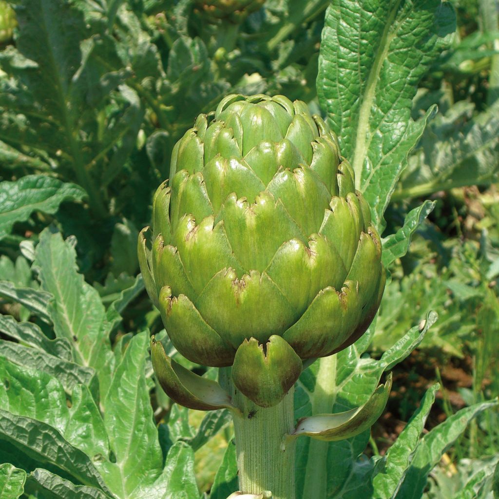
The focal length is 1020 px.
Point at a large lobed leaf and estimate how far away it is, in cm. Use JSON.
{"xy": [74, 306], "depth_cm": 59.9}
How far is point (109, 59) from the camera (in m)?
0.72
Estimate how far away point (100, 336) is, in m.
0.58
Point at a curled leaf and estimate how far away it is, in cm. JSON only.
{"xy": [346, 418], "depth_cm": 41.1}
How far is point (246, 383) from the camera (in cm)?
38.6
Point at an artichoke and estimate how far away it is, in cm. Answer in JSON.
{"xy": [260, 244], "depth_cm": 37.8}
